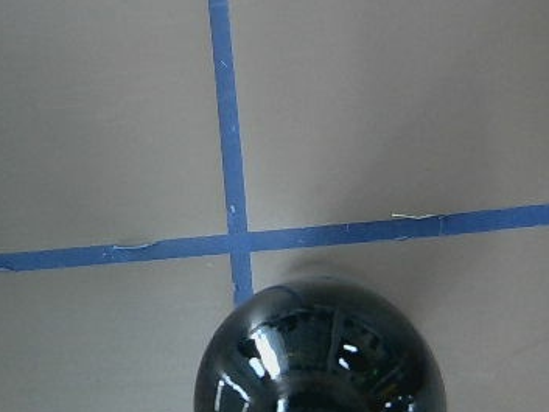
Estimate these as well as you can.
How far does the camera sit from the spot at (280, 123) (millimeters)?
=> 361 mm
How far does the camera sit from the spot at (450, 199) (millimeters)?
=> 353 mm
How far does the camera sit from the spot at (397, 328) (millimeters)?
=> 224 mm
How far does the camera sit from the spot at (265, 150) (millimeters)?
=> 361 mm
